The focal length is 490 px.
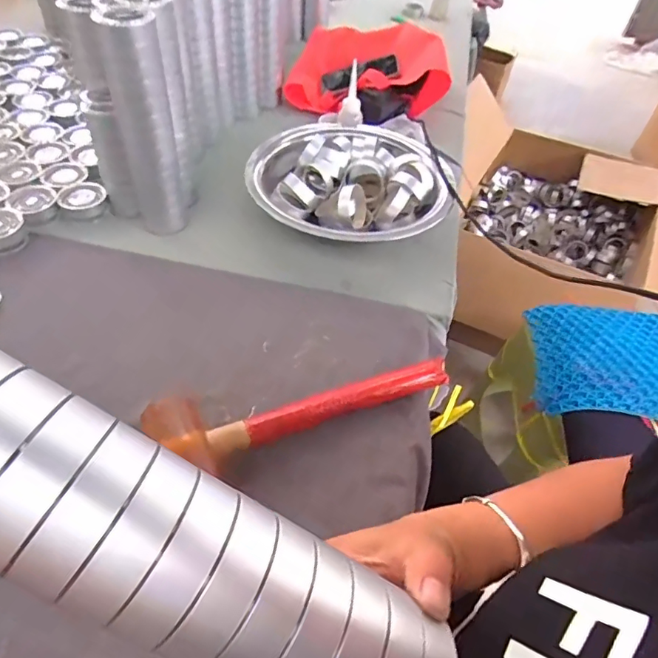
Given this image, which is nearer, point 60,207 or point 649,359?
point 60,207

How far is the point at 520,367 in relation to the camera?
101.5cm

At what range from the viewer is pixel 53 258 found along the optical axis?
62.3 cm

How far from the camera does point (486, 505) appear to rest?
365 mm

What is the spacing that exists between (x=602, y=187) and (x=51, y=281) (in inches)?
52.24

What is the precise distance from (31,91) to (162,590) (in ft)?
3.074

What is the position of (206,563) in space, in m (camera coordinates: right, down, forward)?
(-0.048, 0.092, 0.191)

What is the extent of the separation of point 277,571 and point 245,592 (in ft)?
0.050

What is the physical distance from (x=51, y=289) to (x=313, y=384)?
34.8 centimetres

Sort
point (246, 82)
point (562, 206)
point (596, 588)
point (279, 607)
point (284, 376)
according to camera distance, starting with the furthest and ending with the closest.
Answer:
point (562, 206) > point (246, 82) > point (284, 376) > point (596, 588) > point (279, 607)

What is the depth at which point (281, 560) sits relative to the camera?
0.678 feet

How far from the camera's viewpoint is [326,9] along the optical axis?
1.078 m

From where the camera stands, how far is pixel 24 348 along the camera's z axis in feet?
1.868

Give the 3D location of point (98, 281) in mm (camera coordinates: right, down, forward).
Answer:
(-291, -60, 618)

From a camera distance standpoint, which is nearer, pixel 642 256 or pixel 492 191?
pixel 642 256

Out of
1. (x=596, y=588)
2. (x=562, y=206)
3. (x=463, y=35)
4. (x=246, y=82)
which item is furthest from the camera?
(x=562, y=206)

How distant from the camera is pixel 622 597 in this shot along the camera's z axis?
0.250 metres

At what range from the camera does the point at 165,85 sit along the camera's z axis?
58.0 centimetres

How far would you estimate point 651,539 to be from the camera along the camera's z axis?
284mm

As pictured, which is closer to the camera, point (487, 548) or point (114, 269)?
point (487, 548)

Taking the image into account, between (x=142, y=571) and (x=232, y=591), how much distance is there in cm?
3.6

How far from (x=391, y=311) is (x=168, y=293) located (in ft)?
0.937

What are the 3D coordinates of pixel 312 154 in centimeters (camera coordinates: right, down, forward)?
(-2.5, -26.1, 73.3)
